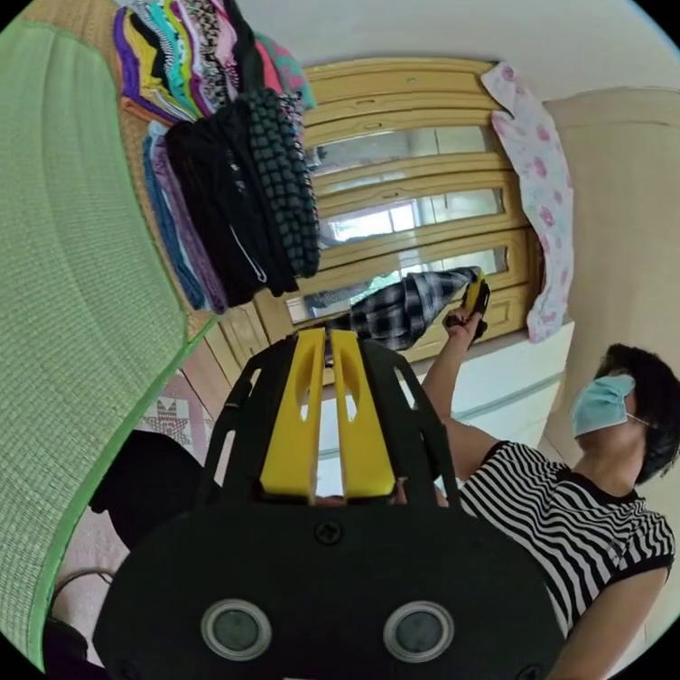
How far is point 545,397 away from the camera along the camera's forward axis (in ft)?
7.048

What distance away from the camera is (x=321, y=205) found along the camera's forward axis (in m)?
1.081

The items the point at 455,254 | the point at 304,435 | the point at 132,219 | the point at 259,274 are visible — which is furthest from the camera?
the point at 455,254

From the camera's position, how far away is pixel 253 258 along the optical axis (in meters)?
0.449

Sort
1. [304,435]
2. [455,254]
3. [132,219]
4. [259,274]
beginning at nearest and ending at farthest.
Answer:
[304,435] → [132,219] → [259,274] → [455,254]

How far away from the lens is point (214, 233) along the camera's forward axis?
1.322ft

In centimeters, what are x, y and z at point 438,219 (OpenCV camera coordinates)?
(51.0, -61.5, 117.6)

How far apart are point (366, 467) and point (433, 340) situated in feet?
4.774

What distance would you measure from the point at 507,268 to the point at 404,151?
0.950 m

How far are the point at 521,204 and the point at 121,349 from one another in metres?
1.841

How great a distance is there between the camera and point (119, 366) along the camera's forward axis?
0.249m

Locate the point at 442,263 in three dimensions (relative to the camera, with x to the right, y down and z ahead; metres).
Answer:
(0.553, -0.413, 1.283)

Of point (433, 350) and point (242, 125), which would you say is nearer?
point (242, 125)

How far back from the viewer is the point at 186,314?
439 mm

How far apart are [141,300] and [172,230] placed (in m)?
0.157

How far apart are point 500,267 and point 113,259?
176.1 cm

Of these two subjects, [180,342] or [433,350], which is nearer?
[180,342]

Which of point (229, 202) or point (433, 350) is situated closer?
point (229, 202)

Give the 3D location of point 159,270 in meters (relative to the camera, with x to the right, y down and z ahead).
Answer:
(-0.324, -0.126, 0.379)

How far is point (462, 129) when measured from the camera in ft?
3.170

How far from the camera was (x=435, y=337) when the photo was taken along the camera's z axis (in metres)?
1.414

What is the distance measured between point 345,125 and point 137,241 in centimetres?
106.1

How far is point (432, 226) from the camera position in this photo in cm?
118.6
